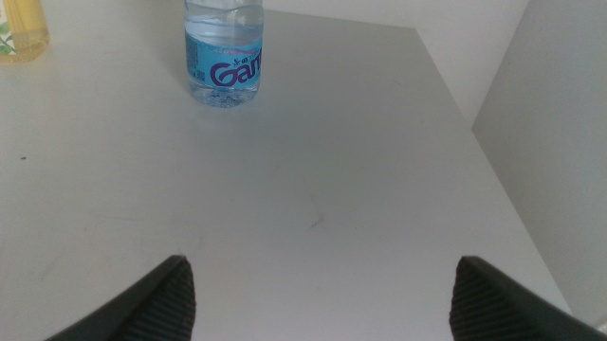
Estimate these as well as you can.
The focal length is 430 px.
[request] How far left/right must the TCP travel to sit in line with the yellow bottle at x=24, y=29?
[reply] 27.0 centimetres left
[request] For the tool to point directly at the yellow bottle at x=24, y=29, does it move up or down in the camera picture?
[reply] up
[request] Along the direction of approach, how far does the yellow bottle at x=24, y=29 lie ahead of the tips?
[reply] 32.0 centimetres
